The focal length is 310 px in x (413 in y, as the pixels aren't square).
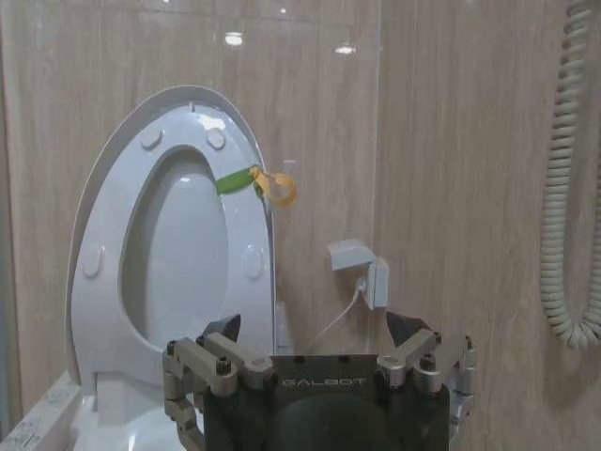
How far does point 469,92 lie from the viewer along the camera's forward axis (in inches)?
19.51

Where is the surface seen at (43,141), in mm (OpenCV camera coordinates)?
(-774, -196, 900)

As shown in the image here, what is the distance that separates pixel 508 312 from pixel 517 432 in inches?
4.43

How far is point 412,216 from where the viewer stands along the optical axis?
0.706 meters

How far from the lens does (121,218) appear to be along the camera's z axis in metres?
0.596

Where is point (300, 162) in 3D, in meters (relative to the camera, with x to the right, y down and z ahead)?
(-0.008, -0.161, 0.971)

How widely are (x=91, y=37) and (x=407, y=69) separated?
89.0 centimetres

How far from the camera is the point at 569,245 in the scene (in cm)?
30.3

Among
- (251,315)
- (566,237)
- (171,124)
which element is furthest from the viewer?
(171,124)

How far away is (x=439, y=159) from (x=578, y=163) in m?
0.294

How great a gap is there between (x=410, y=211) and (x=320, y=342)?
46.8cm

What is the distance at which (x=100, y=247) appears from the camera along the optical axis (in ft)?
1.905

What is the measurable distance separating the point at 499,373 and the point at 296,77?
0.783 m

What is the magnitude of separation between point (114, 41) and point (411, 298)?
3.216 feet

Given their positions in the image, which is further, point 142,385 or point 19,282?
point 19,282

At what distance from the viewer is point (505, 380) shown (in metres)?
0.404

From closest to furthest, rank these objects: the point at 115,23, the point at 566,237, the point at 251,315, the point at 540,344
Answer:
1. the point at 566,237
2. the point at 540,344
3. the point at 251,315
4. the point at 115,23

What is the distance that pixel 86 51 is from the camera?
0.882m

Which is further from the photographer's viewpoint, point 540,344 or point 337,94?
point 337,94

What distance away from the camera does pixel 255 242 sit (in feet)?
1.964

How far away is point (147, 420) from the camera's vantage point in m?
0.632

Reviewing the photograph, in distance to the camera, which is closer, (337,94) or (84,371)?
(84,371)

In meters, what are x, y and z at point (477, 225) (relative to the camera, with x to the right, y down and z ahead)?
(0.269, -0.005, 0.469)
